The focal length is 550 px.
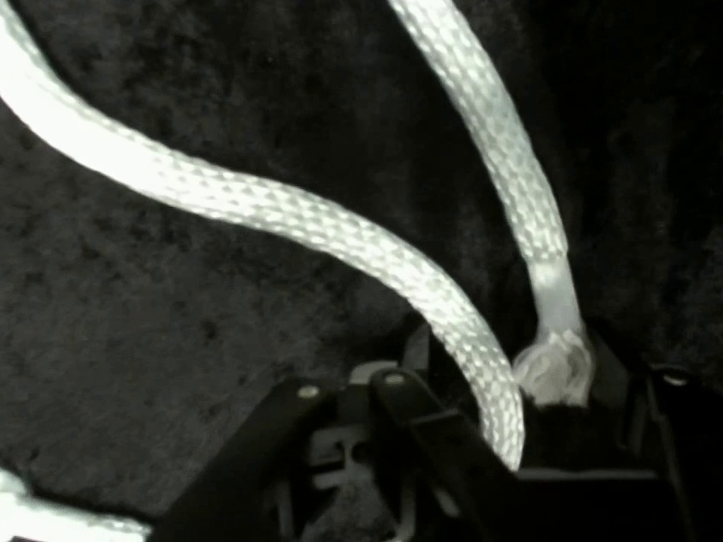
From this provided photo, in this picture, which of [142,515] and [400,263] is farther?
[142,515]

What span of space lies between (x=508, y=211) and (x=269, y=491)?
95 mm

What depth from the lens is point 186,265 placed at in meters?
0.165

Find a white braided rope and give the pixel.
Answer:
[343, 238]

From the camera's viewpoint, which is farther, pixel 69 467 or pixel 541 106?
pixel 69 467

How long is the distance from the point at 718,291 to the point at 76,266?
0.189 meters

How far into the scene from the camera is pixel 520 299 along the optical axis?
6.39 inches

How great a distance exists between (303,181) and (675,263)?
111mm

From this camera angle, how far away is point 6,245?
16.6cm

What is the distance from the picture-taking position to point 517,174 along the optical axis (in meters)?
0.143

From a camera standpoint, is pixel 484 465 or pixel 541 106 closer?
pixel 484 465

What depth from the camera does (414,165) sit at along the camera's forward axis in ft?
0.505

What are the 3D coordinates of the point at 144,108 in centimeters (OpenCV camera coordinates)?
(-5.8, -4.4, 15.4)

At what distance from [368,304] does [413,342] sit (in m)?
0.021

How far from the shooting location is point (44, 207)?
0.163 m

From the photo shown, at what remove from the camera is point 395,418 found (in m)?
0.111

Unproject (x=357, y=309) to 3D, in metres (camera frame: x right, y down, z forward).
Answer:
(-0.001, 0.011, 0.166)

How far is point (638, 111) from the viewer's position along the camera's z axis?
146 mm
